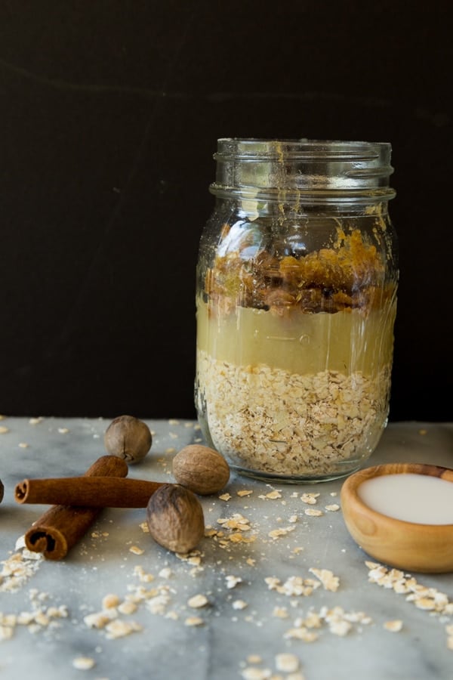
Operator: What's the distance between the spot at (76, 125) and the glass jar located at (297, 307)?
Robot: Looks like 14.4 cm.
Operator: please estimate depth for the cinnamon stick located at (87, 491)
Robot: Its depth is about 43.6 cm.
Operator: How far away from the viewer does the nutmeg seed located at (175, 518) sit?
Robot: Roughly 41.7 cm.
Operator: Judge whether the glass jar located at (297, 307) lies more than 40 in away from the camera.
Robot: No
